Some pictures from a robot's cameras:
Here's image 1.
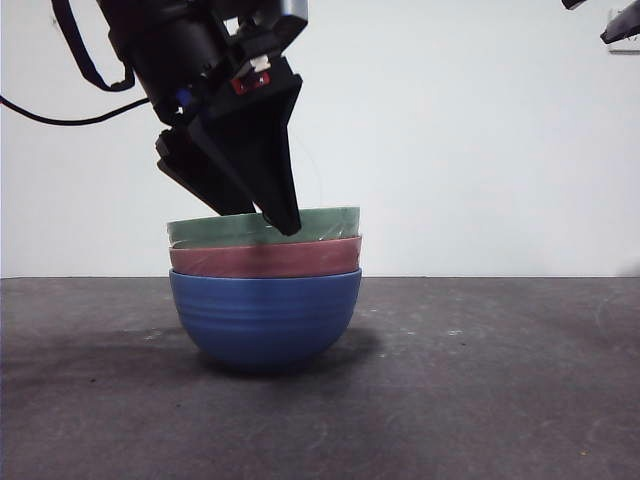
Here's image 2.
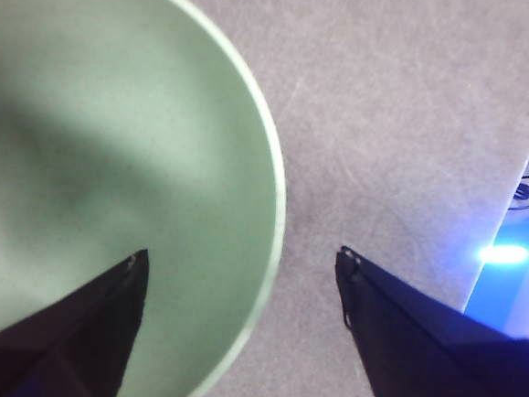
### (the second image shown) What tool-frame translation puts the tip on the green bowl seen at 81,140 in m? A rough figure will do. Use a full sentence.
The fingertips will meet the green bowl seen at 81,140 after a gripper-frame move of 0.08m to the left, 0.02m up and 0.09m forward.

